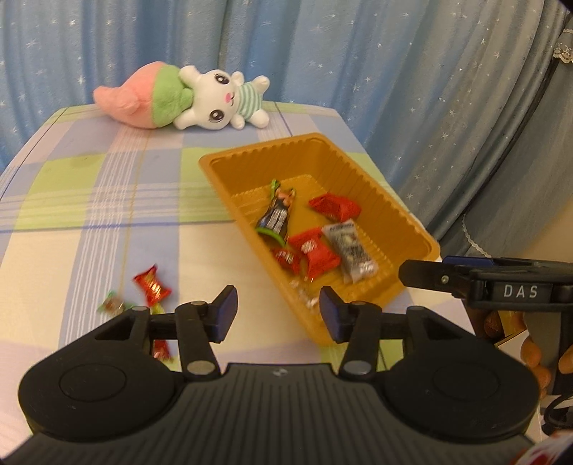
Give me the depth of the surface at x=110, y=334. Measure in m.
0.072 m

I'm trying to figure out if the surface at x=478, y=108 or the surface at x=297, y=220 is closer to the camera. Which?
the surface at x=297, y=220

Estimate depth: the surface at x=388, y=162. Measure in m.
0.909 m

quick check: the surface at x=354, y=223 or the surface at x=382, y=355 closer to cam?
the surface at x=382, y=355

